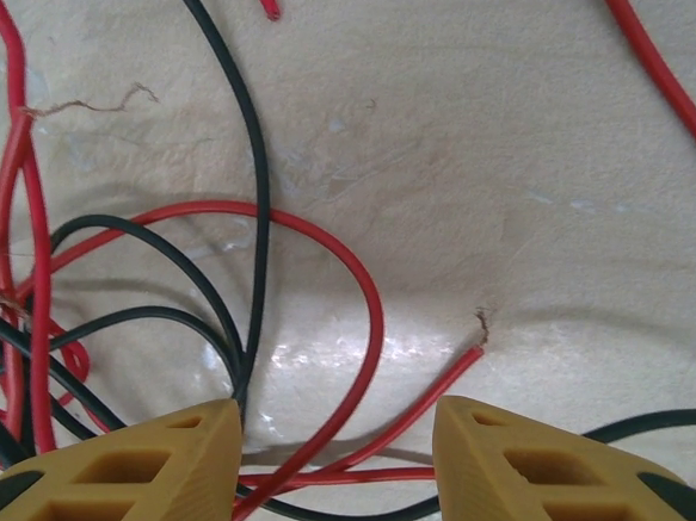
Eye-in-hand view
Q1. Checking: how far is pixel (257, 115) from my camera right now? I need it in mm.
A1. The depth is 112mm.

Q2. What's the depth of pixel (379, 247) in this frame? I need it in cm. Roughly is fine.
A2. Depth: 12cm.

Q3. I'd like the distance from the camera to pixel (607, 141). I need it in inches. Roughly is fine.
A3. 4in from the camera.

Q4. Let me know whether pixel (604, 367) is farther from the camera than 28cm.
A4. No.

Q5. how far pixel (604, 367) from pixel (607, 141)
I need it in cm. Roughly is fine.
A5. Roughly 5cm.

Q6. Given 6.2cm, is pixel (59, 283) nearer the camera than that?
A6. No.

